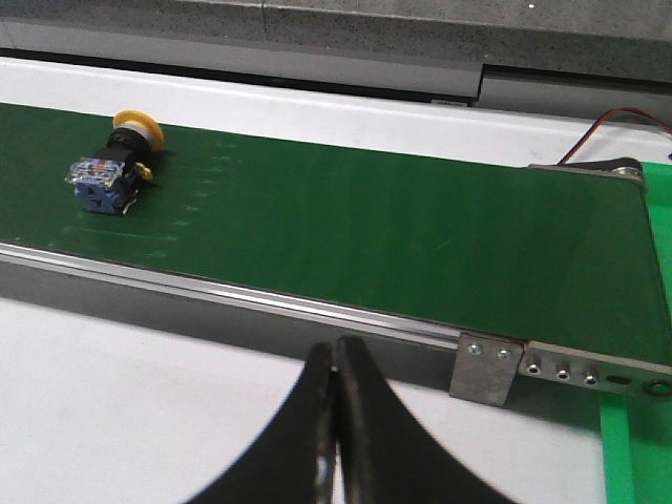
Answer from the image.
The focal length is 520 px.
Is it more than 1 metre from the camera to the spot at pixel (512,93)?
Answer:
no
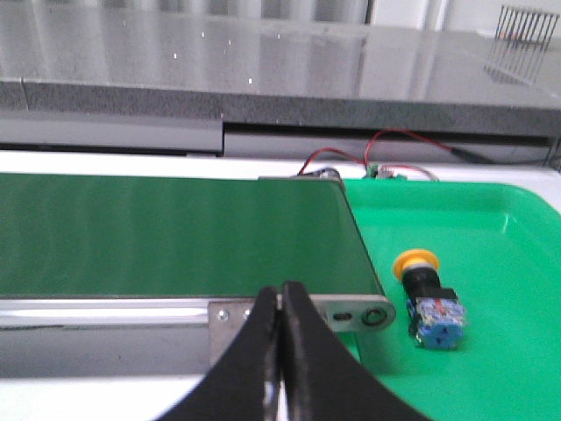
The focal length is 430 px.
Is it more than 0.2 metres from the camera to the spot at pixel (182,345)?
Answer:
yes
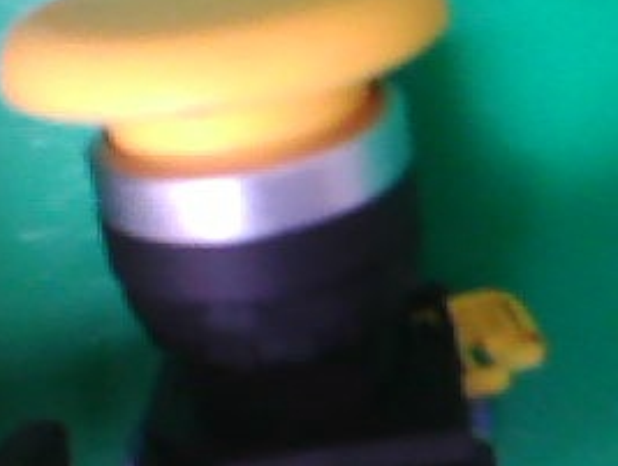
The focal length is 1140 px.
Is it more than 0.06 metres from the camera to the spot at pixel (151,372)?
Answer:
yes
